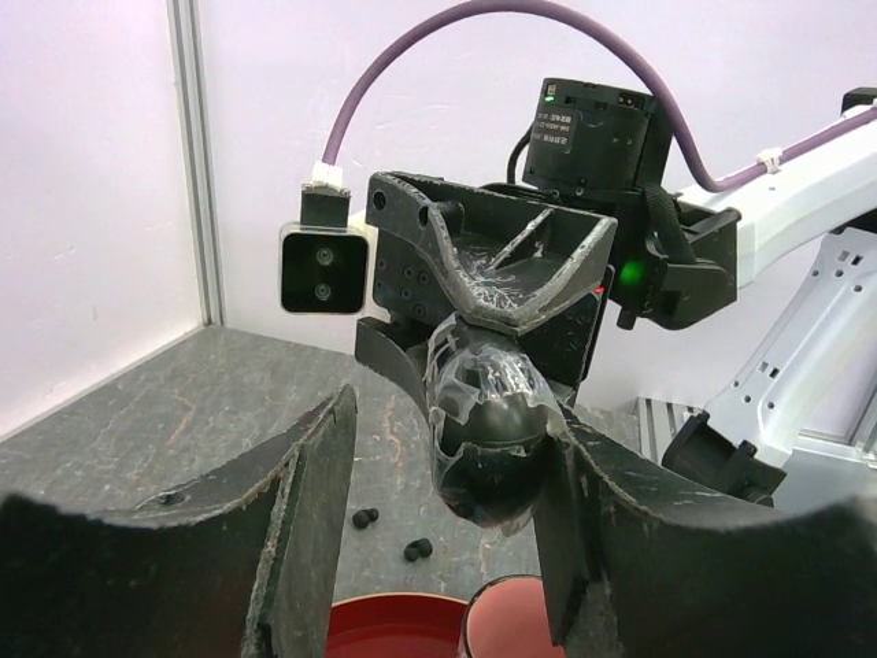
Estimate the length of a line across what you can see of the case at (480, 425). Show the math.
Physical size ~ 3.8 cm
Endpoints: (447, 505), (515, 343)
Size in pixels = sqrt((515 - 447)**2 + (505 - 343)**2) = 176 px
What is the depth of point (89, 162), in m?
0.676
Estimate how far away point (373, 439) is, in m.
0.660
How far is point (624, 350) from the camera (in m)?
0.784
